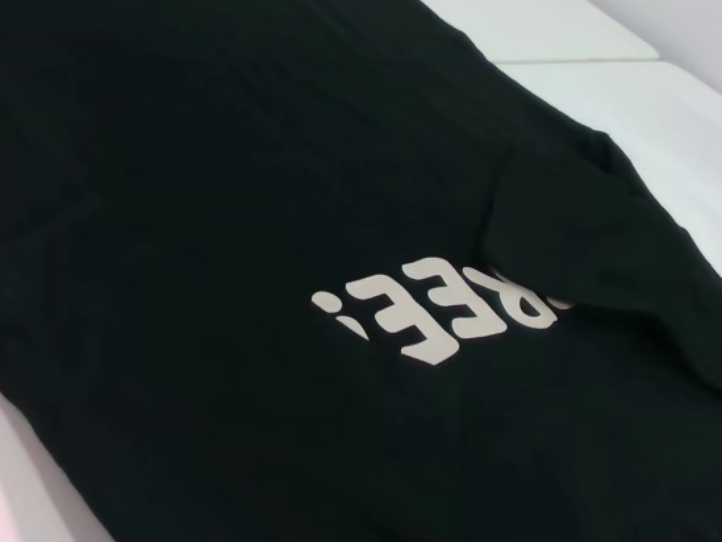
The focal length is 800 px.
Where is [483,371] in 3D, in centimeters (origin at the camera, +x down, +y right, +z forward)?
(4.5, 5.4, 35.5)

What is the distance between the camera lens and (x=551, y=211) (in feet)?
1.626

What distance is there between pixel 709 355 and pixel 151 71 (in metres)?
0.337

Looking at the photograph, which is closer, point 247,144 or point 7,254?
point 7,254

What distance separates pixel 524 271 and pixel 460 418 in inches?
5.21

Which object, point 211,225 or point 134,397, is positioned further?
point 211,225

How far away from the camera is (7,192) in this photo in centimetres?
31.7

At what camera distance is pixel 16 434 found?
246mm

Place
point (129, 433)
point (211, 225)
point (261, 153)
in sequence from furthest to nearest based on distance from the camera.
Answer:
point (261, 153)
point (211, 225)
point (129, 433)

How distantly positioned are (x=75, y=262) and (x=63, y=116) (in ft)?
0.326

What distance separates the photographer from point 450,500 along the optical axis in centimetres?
29.0

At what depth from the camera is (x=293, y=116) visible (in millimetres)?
463

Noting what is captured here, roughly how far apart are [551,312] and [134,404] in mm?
232

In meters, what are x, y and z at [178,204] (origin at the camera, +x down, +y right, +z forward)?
(-0.029, -0.081, 0.357)

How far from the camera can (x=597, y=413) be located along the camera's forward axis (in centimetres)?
36.6

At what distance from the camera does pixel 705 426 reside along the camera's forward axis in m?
0.392

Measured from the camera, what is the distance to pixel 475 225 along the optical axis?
0.453m

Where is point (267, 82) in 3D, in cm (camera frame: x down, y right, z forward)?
(-11.2, -5.5, 48.1)

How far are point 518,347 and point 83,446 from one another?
0.210 metres

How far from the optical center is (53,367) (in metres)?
0.262

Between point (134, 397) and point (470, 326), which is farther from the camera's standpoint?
point (470, 326)

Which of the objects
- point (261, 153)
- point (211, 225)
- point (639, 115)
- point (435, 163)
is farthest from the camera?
point (639, 115)

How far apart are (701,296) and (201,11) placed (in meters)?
0.352
